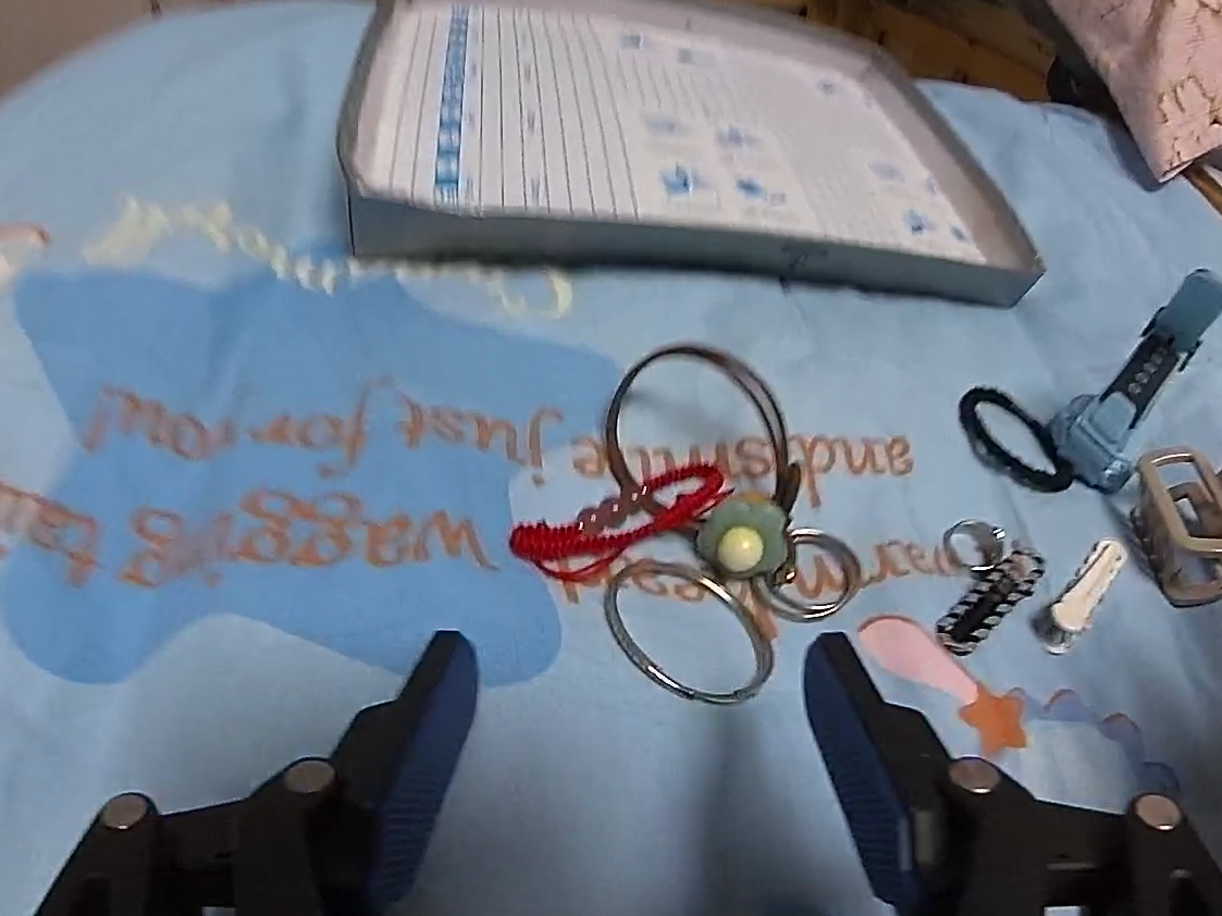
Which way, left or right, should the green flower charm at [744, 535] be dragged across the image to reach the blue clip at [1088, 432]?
Right.
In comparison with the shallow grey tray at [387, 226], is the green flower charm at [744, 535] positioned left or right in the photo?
Right.
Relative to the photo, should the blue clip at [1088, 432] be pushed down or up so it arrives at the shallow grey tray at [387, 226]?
Up.
